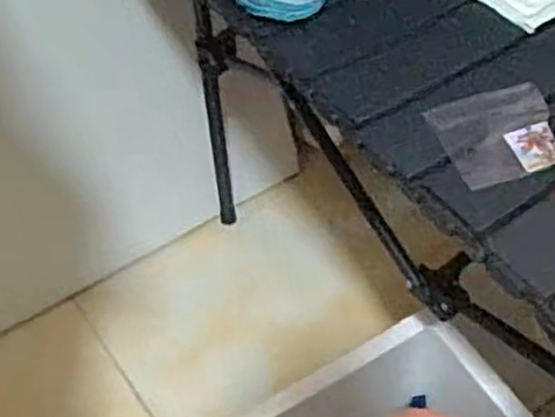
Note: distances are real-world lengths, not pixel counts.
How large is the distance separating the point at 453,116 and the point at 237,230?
1.940ft

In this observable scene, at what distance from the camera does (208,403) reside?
3.051 ft

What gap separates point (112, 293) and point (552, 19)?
2.276 ft

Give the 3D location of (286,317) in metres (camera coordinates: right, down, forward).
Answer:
(0.013, 0.132, 0.984)

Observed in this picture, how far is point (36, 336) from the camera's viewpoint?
1.045 meters

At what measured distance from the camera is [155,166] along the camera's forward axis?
107.9cm

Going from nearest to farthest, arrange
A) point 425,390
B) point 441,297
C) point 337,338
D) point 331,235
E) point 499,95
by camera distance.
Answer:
point 499,95, point 441,297, point 425,390, point 337,338, point 331,235

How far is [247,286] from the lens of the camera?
102.6 cm

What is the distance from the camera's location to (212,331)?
3.260 feet

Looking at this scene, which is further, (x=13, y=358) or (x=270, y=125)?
(x=270, y=125)

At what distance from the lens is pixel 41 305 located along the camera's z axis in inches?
42.04

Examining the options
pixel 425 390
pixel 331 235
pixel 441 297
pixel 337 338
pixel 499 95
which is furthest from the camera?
pixel 331 235

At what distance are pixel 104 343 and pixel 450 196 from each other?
0.637m

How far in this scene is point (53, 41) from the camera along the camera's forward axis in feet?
3.109

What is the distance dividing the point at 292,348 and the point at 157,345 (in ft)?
0.550

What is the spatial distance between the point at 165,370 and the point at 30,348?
0.177 meters

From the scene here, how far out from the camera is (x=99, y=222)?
1.084 m

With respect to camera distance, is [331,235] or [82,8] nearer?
[82,8]

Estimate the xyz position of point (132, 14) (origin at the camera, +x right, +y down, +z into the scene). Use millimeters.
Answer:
(-165, -225, 962)

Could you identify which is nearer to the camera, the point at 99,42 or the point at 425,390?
the point at 425,390

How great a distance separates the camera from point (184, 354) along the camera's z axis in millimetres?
981

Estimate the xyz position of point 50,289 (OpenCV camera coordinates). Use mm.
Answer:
(-284, 102, 1073)

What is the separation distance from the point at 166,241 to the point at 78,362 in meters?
0.198
